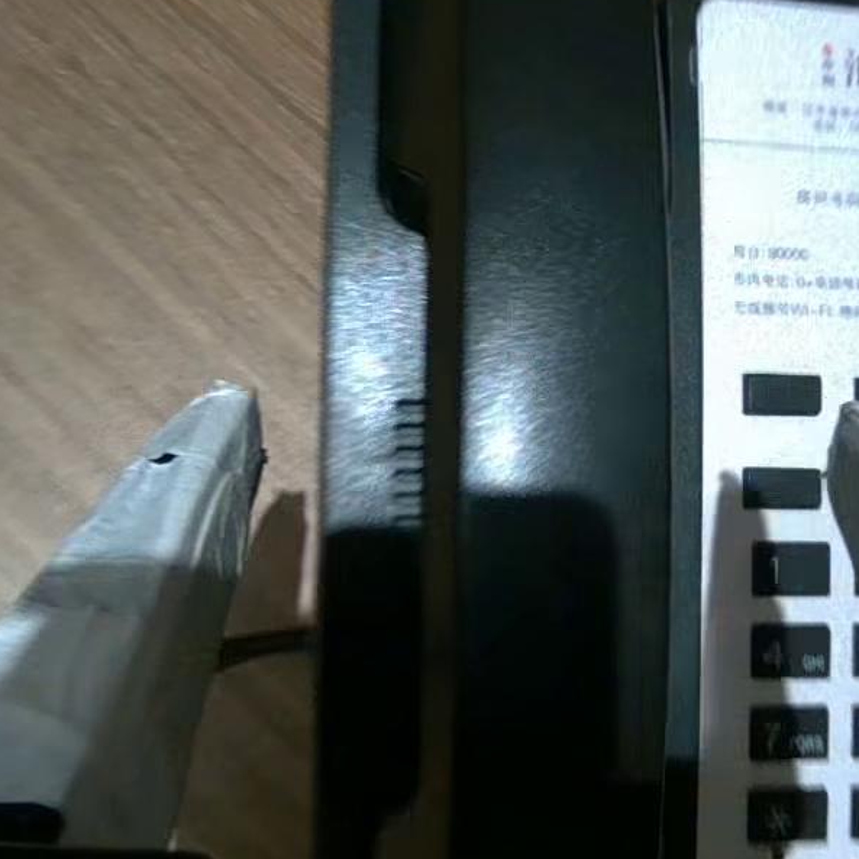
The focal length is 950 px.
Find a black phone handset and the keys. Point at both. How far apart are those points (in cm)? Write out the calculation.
Black phone handset: at (542, 299), depth ≈ 15.2 cm
Keys: at (798, 652), depth ≈ 18.7 cm
Gap across the image ≈ 8.3 cm
Depth gap = 18.7 − 15.2 = 3.5 cm
Straight-line distance = √(gap across the image² + depth gap²) = √(8.3² + 3.5²) = 9.0 cm
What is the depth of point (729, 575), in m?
0.186
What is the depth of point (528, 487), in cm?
14.8
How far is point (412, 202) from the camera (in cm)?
18.3
